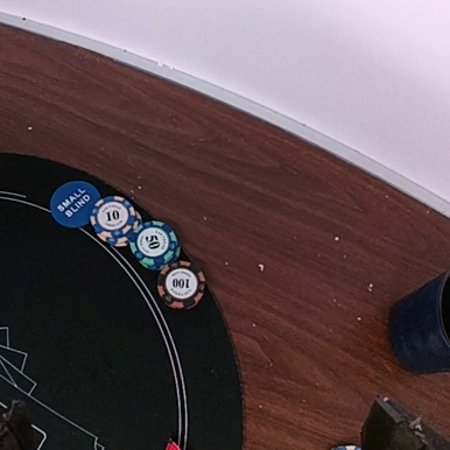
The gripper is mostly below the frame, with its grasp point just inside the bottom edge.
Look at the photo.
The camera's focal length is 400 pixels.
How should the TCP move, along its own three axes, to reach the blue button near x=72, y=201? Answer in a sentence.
Go 11.8 centimeters left, 3.9 centimeters down and 27.1 centimeters forward.
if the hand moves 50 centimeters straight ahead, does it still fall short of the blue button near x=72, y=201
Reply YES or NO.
NO
